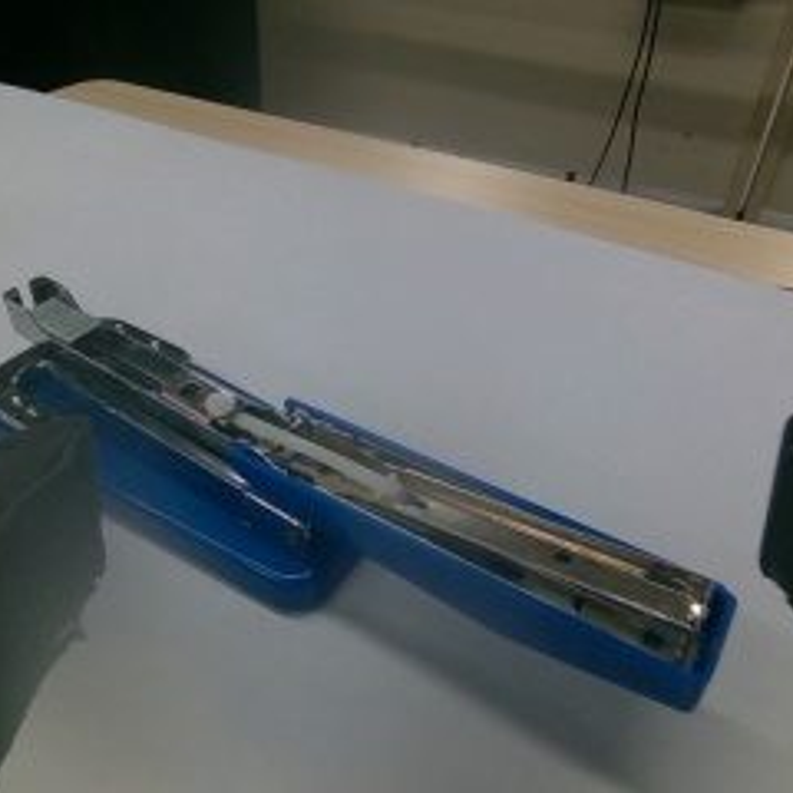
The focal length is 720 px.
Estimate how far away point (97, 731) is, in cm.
15.4
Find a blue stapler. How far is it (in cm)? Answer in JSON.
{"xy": [262, 487], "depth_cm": 17.5}
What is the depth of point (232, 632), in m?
0.172
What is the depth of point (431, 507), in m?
0.158
